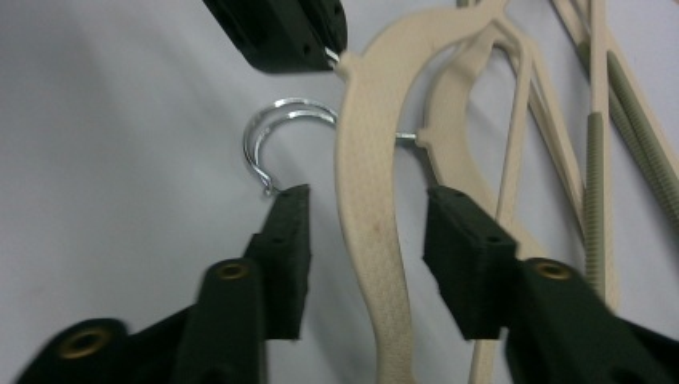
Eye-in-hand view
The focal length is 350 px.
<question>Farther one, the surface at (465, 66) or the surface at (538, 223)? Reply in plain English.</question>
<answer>Farther: the surface at (465, 66)</answer>
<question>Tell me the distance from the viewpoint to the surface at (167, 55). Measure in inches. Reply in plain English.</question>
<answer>Maybe 6.8 in.</answer>
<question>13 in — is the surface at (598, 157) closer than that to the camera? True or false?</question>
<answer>True.</answer>
